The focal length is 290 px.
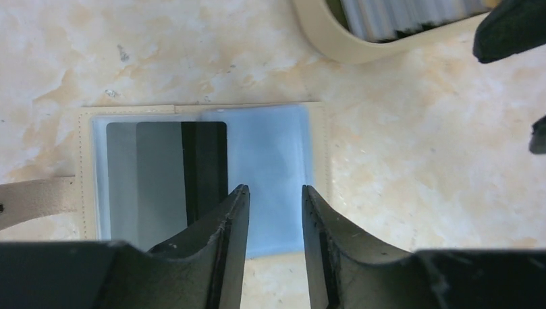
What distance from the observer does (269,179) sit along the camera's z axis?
0.617 ft

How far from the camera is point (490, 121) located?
239mm

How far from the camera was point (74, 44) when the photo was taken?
175mm

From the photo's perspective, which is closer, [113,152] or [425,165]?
[113,152]

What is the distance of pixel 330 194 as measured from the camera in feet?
0.684

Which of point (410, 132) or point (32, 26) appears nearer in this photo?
point (32, 26)

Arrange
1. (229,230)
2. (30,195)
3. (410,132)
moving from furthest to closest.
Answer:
(410,132) > (30,195) > (229,230)

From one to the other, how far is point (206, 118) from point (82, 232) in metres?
0.102

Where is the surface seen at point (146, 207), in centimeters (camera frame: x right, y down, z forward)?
(-7.9, 3.3, 18.1)

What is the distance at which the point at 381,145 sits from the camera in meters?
0.218

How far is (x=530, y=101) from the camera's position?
0.248m

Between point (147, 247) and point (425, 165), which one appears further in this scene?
point (425, 165)

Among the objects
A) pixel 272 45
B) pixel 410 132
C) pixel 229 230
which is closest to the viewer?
pixel 229 230

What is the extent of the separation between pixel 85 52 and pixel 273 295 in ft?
0.649

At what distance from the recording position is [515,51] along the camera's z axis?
0.069m

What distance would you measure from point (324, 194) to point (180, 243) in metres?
0.143

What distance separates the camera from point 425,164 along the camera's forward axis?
0.226m

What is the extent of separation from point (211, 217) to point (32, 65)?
158 mm

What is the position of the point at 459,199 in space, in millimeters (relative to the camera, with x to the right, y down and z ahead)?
(151, 36, 232)

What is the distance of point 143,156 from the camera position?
0.181m

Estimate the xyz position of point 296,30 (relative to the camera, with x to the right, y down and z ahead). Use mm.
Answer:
(17, -88, 205)

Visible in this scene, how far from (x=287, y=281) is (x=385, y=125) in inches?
5.29

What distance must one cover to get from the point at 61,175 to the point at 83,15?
0.321 ft
